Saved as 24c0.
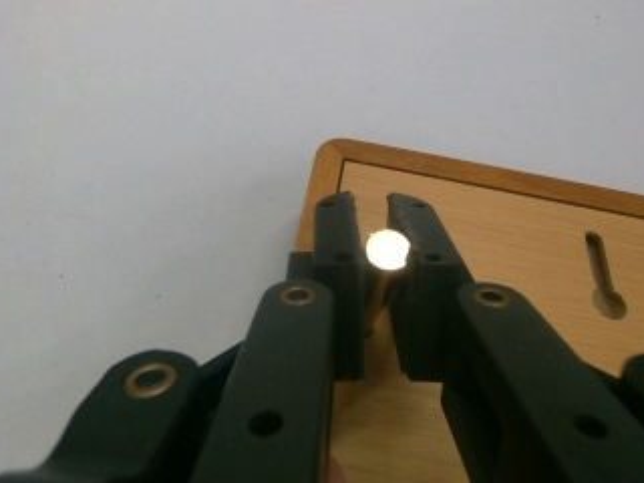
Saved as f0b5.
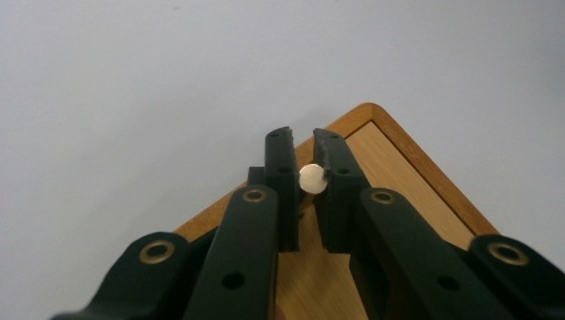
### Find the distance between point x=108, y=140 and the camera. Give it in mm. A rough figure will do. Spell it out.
One hundred sixty-one millimetres

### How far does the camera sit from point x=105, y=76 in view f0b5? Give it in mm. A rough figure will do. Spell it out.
One hundred eighty-one millimetres

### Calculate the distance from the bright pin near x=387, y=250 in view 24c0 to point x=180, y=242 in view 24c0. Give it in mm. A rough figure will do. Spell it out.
Eighty-four millimetres

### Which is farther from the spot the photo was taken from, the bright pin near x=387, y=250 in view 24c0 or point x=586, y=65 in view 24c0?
Point x=586, y=65 in view 24c0

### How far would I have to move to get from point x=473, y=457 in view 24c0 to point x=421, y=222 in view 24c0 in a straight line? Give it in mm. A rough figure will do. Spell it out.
Forty-nine millimetres

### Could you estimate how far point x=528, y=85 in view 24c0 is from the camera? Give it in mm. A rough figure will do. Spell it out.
Two hundred six millimetres

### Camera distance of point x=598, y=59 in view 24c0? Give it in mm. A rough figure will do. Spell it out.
Two hundred twenty-three millimetres

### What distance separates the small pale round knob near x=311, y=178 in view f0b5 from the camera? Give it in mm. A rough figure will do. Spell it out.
Ninety-six millimetres

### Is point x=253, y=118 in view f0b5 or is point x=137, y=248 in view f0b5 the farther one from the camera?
Point x=253, y=118 in view f0b5

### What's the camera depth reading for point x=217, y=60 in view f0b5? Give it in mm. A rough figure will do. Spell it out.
One hundred ninety-four millimetres

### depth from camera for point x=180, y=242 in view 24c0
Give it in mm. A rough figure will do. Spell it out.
One hundred forty-eight millimetres

